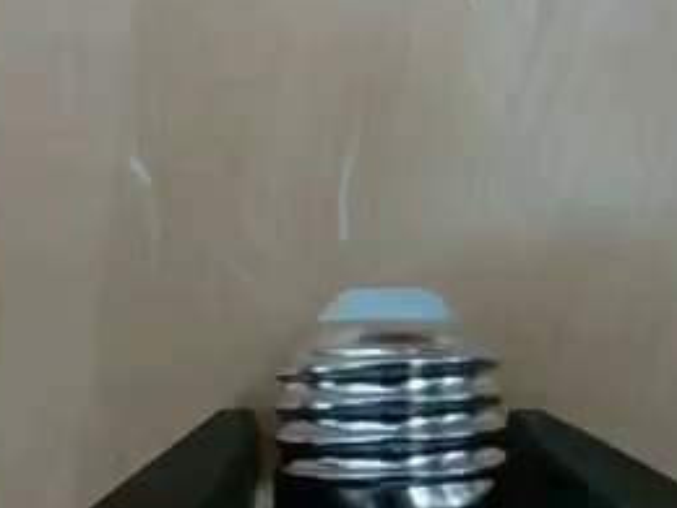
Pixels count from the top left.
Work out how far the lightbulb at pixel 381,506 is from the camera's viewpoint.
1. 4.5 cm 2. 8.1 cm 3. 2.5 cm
2.
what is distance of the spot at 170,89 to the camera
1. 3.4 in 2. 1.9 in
1.
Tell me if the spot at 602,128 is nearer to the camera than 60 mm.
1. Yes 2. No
2.
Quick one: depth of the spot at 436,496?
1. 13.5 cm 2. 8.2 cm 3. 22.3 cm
2.
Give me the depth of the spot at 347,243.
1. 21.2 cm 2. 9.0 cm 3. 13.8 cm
2.
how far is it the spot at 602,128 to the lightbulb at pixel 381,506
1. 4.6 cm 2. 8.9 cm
1.
